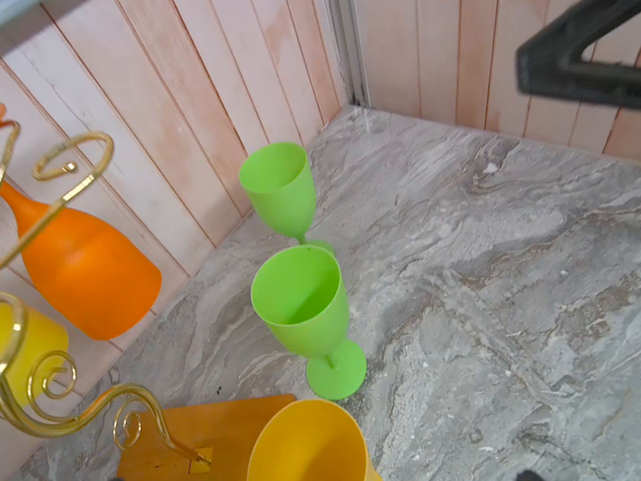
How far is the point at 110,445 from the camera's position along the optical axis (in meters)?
0.46

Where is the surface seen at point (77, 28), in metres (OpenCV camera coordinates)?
(-0.261, -0.212, 0.435)

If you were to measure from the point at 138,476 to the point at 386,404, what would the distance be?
284 mm

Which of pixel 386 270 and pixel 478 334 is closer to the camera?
pixel 478 334

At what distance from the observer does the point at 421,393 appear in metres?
0.41

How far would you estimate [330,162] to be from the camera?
678 millimetres

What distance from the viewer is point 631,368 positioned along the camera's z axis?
1.218ft

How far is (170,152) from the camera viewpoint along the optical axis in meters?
0.55

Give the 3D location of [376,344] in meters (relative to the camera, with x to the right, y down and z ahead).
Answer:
(0.067, 0.118, 0.452)

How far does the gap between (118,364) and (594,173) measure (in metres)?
0.70

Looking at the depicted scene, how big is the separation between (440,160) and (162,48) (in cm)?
41.6

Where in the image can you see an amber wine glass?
(311, 474)

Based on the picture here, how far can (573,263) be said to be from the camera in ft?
1.49

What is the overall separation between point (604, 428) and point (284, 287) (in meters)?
0.33

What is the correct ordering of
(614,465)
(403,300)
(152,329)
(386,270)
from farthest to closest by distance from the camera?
(152,329) → (386,270) → (403,300) → (614,465)

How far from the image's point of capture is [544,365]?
0.39 metres

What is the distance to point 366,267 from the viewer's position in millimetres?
525

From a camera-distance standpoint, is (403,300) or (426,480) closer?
(426,480)
